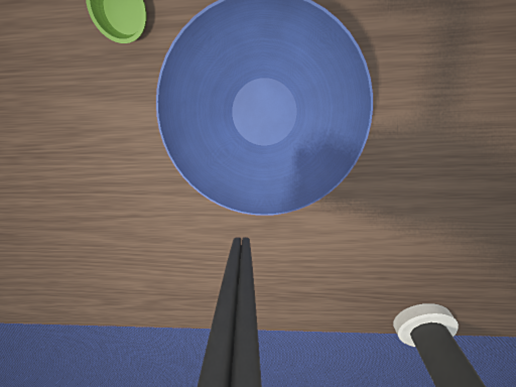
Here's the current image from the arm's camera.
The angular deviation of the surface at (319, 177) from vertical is 32°.
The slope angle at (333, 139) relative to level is 50°.
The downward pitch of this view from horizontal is 61°.
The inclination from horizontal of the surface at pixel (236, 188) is 54°.
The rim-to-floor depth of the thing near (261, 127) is 6.2 cm.
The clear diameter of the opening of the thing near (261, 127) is 17.0 cm.
